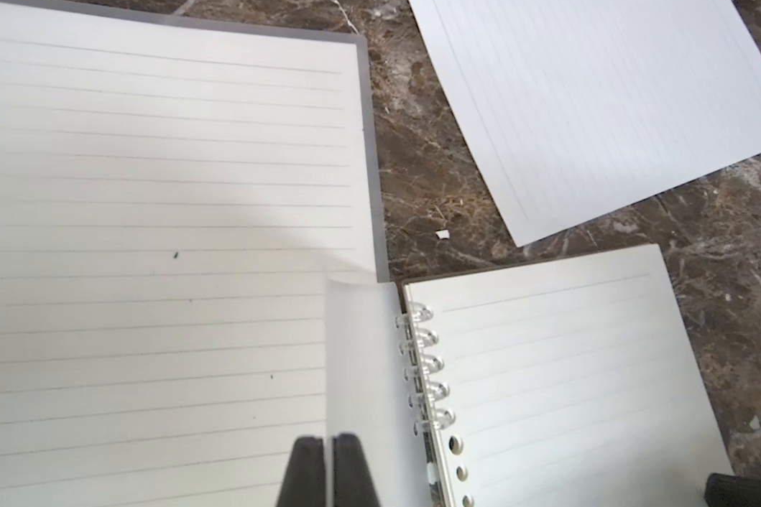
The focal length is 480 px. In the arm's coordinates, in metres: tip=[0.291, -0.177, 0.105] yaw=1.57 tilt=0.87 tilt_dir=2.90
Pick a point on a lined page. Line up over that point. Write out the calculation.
Lined page: pixel (583, 436)
Where the gripper would land: (255, 427)
Error right in the picture ≈ 0.143 m
Error up in the picture ≈ -0.007 m
Picture right, in the arm's axes = (cos(yaw), sin(yaw)) = (cos(1.57), sin(1.57)) = (0.001, 1.000)
Picture up, in the arm's axes = (-sin(yaw), cos(yaw)) = (-1.000, 0.001)
Move = error right × picture right + error up × picture up = 0.143 × (0.001, 1.000) + (-0.007) × (-1.000, 0.001) = (0.007, 0.143) m
New position = tip + move = (0.291, -0.177) + (0.007, 0.143) = (0.298, -0.034) m
Length of the move = √(0.007² + 0.143²) = 0.143 m
Lined up to begin with (within 0.02 m)? 0.143 ≥ 0.02, so no
